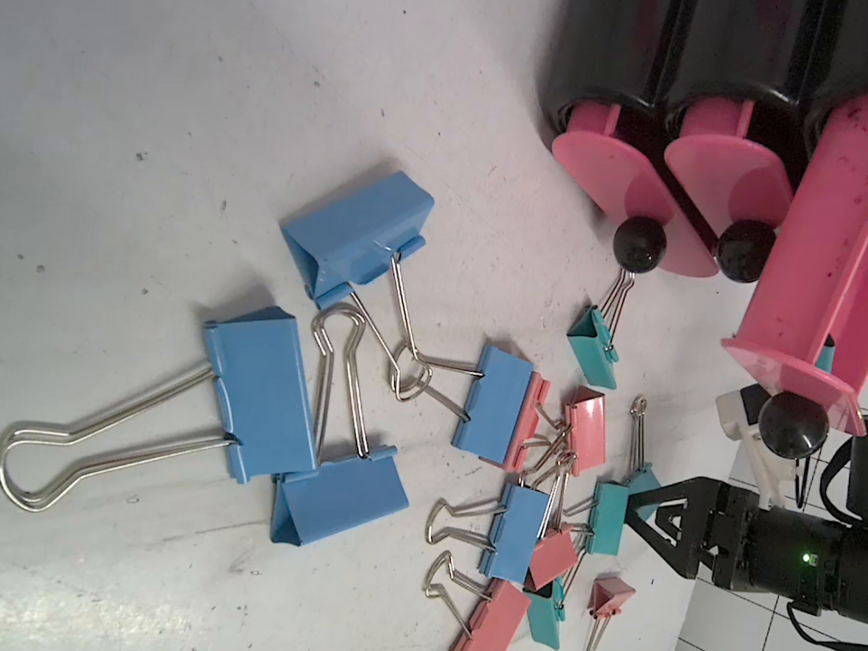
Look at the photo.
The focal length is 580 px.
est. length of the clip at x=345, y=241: 5.2 cm
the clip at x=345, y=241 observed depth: 19.4 cm
